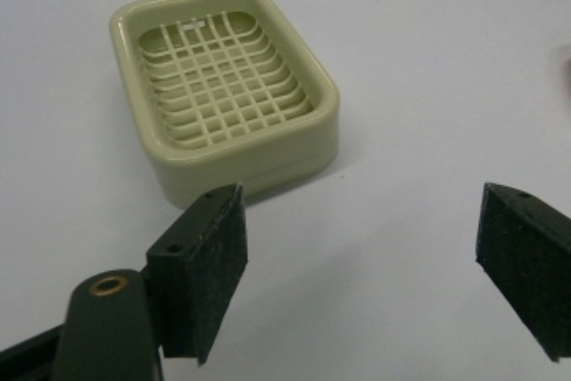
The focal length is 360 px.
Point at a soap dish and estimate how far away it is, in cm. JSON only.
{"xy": [231, 91], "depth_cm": 18.2}
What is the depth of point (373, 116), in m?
0.197
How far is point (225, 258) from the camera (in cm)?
8.4
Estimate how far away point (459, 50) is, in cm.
23.5
